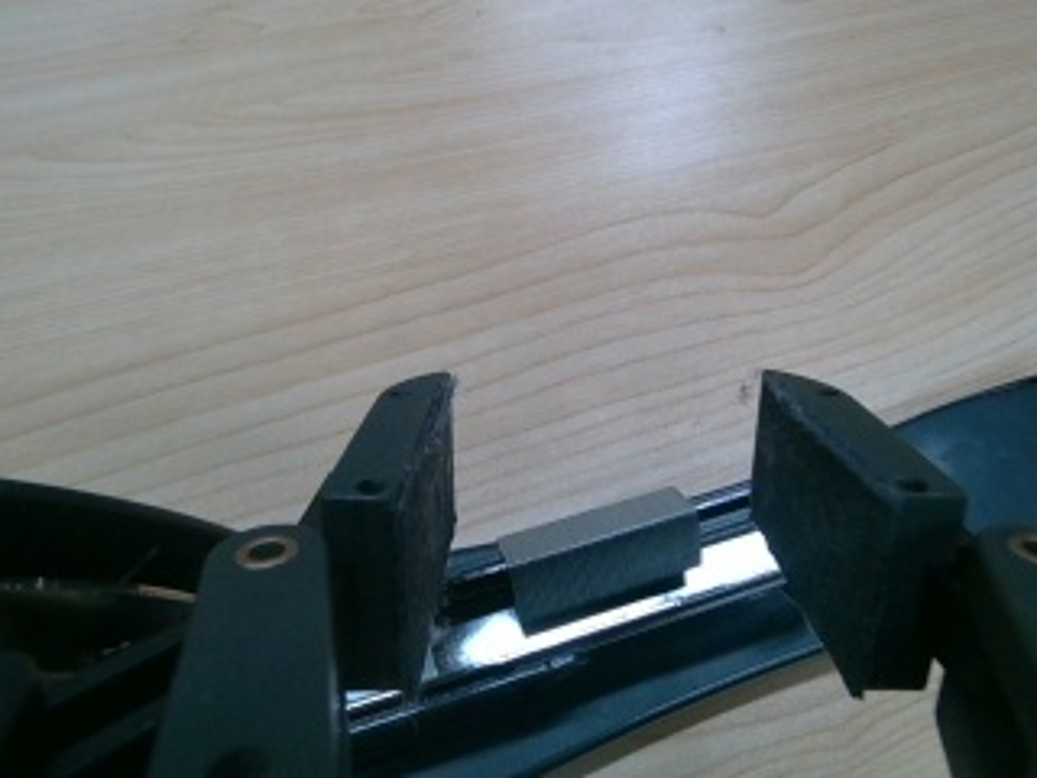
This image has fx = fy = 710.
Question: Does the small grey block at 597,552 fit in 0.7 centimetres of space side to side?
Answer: nope

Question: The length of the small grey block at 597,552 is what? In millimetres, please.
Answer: Around 34 millimetres, longest side.

